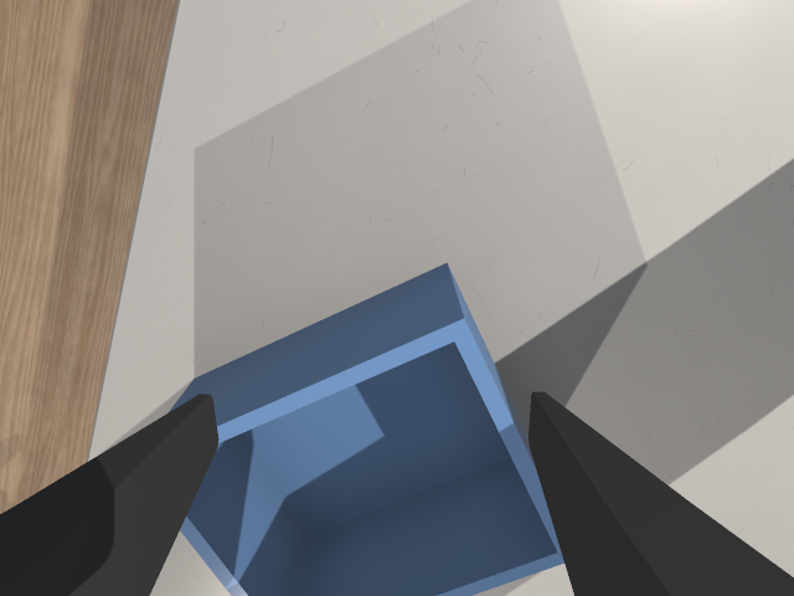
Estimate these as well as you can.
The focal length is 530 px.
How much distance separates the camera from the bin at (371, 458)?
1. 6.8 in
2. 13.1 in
2. 13.1 in
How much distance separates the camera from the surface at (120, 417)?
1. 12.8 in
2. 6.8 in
1. 12.8 in
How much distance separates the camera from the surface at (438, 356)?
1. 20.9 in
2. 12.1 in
2. 12.1 in
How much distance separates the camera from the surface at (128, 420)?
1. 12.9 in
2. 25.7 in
1. 12.9 in
